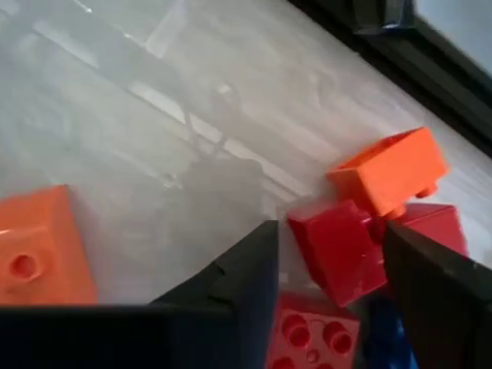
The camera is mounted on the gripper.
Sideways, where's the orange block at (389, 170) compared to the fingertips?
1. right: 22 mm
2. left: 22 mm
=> 1.
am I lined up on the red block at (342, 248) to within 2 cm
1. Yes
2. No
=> 1.
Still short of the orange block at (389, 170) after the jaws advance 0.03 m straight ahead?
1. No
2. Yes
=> 1.
